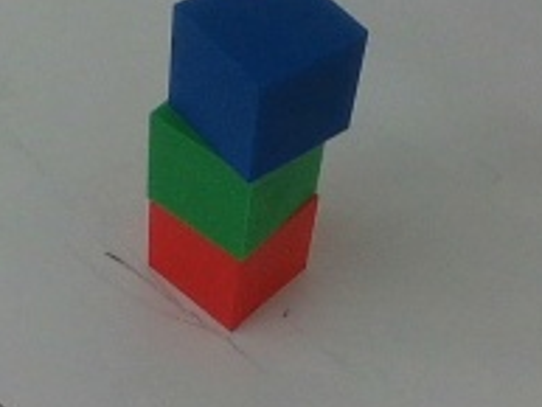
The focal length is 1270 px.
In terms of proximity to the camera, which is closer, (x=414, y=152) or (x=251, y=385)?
(x=251, y=385)

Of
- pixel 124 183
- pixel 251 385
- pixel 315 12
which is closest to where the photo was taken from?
pixel 315 12

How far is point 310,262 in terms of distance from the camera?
0.56 meters

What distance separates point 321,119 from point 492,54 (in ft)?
0.75

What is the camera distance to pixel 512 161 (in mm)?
617

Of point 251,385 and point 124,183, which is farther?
point 124,183

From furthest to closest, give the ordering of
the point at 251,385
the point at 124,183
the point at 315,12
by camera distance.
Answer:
the point at 124,183 > the point at 251,385 > the point at 315,12

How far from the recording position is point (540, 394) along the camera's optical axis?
532mm

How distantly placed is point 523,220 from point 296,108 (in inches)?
7.30

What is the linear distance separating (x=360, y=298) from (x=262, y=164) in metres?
0.12

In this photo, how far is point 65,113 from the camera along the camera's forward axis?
605 mm

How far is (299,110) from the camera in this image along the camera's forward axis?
1.473 ft

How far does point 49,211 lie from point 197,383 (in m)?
0.11

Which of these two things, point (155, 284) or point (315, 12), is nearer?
point (315, 12)

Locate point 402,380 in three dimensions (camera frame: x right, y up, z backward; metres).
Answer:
(0.054, -0.073, -0.529)

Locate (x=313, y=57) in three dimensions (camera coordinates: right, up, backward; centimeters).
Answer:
(1.4, 5.0, -43.6)

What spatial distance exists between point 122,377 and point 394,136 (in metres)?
0.19

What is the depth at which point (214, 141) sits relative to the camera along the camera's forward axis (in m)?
0.46

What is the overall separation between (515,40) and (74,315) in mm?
287

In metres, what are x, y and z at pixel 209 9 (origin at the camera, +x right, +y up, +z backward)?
(-0.022, 0.068, -0.443)

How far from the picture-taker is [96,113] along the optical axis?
0.61 metres

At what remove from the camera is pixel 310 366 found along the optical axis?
1.731 feet

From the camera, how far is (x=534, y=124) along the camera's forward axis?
0.63 metres
